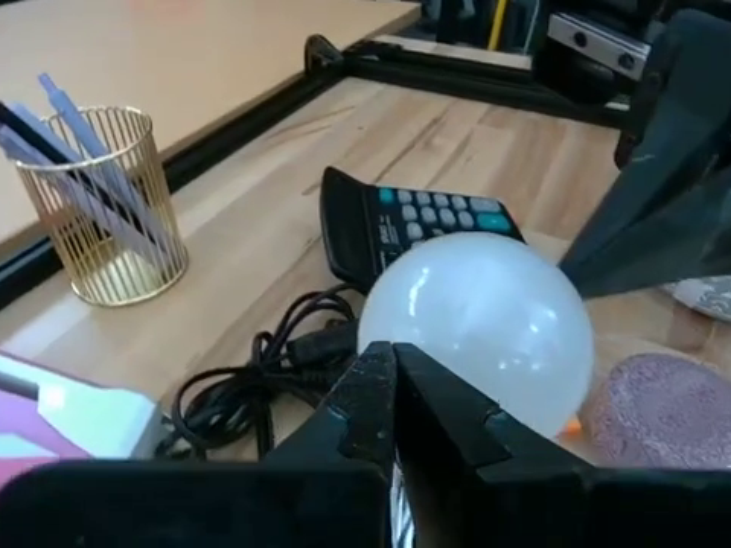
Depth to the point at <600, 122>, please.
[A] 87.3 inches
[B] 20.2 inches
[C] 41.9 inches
B

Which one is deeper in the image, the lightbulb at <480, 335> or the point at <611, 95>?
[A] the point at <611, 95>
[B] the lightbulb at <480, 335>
A

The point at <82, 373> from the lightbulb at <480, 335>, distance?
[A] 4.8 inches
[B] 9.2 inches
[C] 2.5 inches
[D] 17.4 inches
B

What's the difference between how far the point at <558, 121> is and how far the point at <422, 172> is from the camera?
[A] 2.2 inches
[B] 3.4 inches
B

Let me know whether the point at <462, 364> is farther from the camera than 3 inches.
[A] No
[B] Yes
B

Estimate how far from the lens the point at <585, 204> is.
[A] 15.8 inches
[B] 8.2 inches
A

